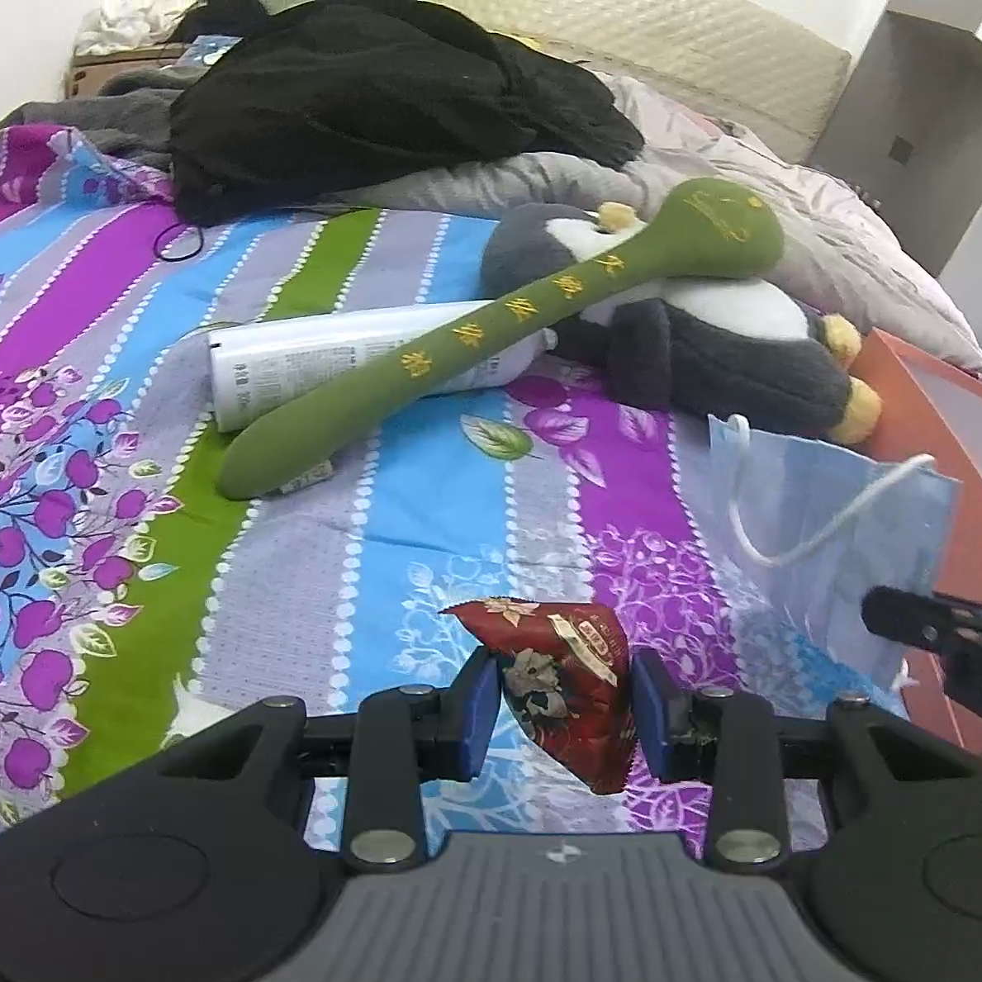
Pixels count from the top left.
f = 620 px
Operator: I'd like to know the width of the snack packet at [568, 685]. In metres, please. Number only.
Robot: 0.034
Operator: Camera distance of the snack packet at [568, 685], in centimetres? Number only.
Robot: 14.2
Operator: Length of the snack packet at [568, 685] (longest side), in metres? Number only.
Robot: 0.050
